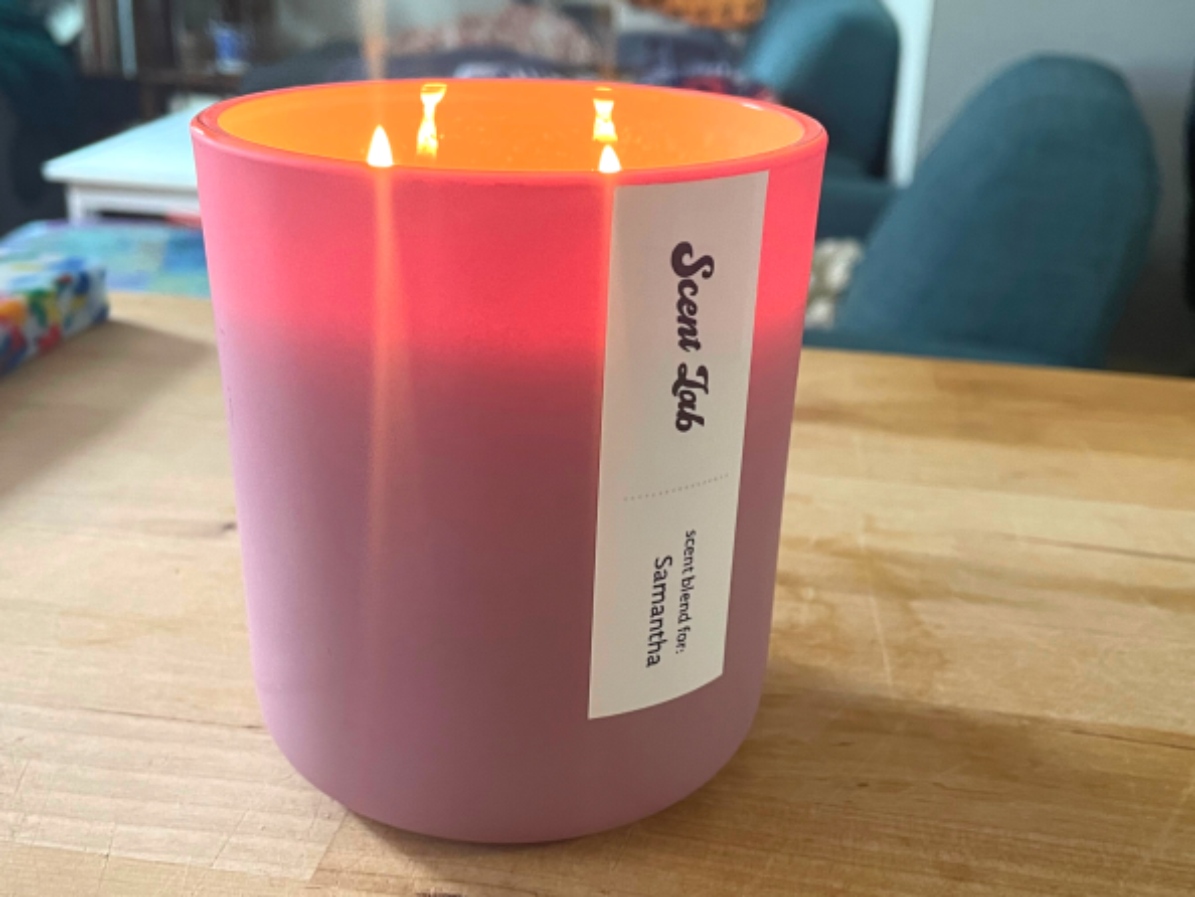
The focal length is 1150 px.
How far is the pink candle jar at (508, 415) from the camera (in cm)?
23.6
